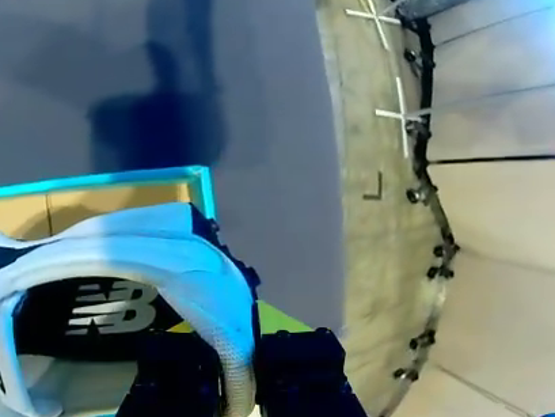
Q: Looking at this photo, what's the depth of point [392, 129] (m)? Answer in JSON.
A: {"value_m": 1.46}
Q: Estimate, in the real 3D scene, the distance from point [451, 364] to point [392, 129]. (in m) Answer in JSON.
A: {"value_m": 1.56}
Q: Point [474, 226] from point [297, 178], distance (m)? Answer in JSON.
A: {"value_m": 1.42}
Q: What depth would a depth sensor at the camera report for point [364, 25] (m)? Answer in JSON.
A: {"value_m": 1.37}
